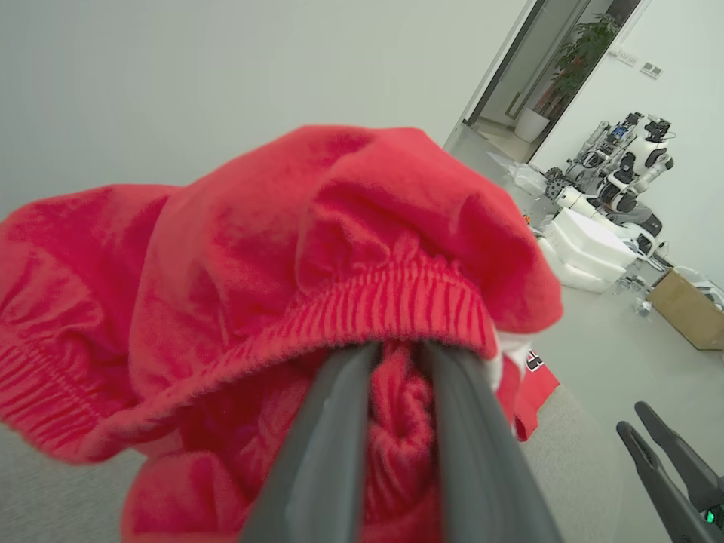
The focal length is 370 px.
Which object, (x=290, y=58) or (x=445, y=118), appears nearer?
(x=290, y=58)

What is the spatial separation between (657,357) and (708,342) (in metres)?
0.570

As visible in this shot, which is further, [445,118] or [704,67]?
[704,67]

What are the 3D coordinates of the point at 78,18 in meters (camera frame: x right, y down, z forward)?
(-0.320, -0.286, 0.413)

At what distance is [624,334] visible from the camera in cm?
183.5

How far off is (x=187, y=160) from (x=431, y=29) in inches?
21.32

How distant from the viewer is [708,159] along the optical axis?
252.1 centimetres

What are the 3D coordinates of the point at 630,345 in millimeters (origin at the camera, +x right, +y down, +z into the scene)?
(1371, 378, 1776)

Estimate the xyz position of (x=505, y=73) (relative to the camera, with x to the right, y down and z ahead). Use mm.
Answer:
(1661, -2295, 4064)

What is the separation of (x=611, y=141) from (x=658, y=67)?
767 mm

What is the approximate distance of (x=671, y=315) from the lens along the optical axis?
7.012ft

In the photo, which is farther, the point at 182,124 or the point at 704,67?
the point at 704,67

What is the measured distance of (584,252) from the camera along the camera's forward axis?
5.974ft

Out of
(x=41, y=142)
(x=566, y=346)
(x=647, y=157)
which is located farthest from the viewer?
(x=647, y=157)

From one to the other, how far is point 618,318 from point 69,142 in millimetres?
2354

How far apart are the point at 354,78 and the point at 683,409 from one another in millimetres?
1956

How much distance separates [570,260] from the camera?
6.000 ft

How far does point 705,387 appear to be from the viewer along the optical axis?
1.752m

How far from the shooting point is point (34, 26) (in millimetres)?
395

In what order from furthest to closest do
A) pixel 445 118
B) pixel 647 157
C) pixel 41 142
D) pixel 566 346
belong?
1. pixel 647 157
2. pixel 566 346
3. pixel 445 118
4. pixel 41 142

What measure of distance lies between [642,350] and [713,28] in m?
2.612

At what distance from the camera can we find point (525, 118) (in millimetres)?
4543

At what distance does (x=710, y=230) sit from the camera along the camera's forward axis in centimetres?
258.2
